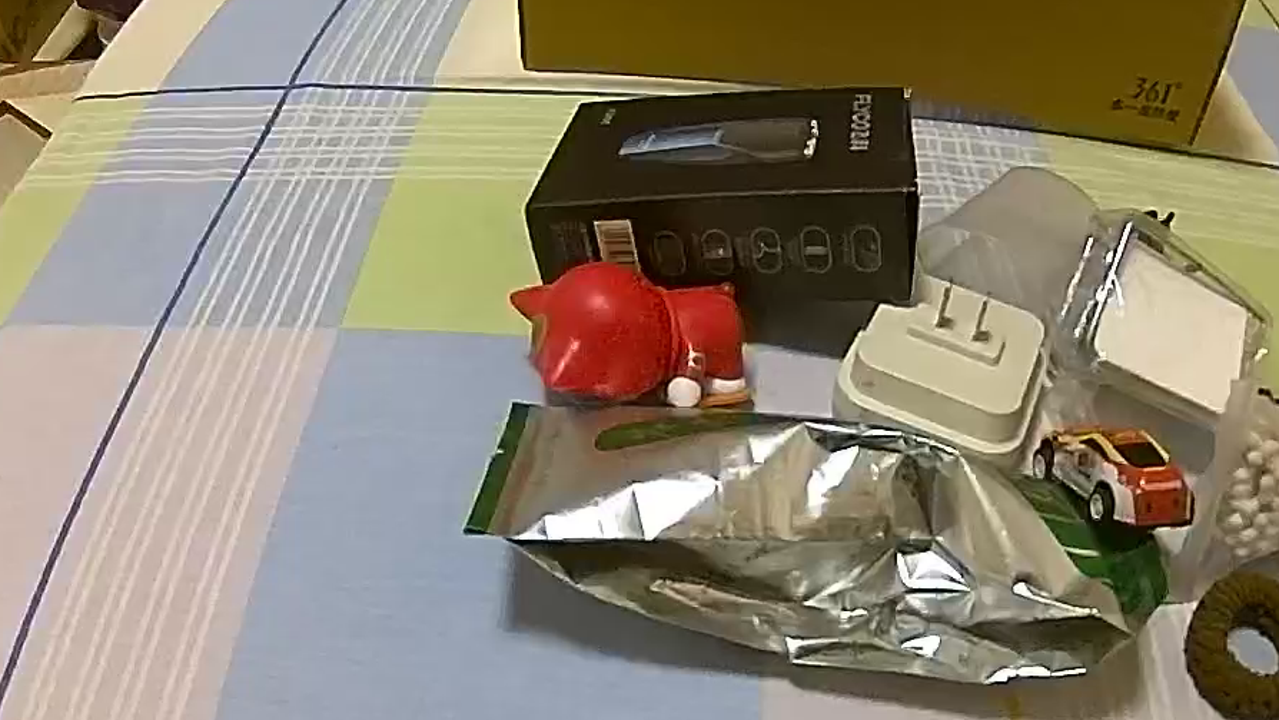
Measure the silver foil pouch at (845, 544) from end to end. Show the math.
Physical size ≈ 18.5 cm
Edge pixels: (475, 503), (1165, 581)
Size in the image = √((1165 − 475)² + (581 − 503)²) = 694 px
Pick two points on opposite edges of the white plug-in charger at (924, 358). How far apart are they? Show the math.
Physical size ≈ 5.7 cm
Edge pixels: (858, 339), (1039, 392)
Size in the image = √((1039 − 858)² + (392 − 339)²) = 189 px
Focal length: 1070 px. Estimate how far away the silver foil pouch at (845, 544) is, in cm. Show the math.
Depth = focal length × physical size ÷ size in the image = 1070 × 18.5 ÷ 694 = 28.5 cm
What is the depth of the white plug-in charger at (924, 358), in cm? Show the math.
Depth = focal length × physical size ÷ size in the image = 1070 × 5.7 ÷ 189 = 32.3 cm
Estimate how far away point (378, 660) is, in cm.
28.2
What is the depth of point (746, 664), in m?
0.28
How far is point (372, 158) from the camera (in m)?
0.43
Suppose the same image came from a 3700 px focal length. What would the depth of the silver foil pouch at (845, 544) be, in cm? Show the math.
Depth = focal length × physical size ÷ size in the image = 3700 × 18.5 ÷ 694 = 98.6 cm
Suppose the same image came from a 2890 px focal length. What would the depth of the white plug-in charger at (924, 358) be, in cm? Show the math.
Depth = focal length × physical size ÷ size in the image = 2890 × 5.7 ÷ 189 = 87.2 cm
